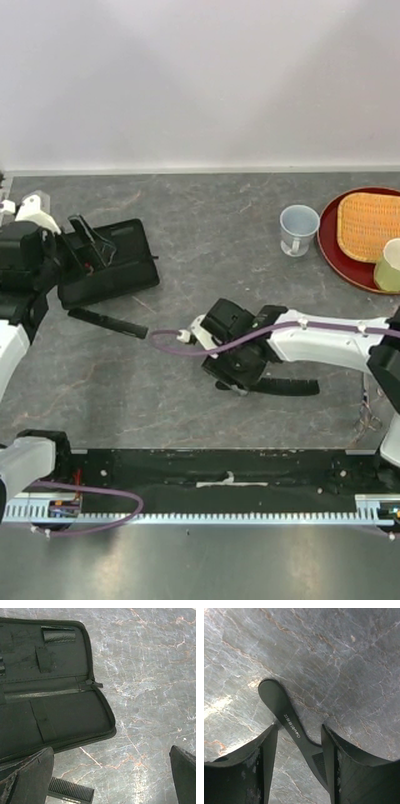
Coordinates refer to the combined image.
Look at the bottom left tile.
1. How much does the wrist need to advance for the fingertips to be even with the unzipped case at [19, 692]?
156 mm
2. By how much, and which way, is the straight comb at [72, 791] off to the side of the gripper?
Left 65 mm
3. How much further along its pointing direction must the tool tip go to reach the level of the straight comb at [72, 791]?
53 mm
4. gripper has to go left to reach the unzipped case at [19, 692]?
Yep
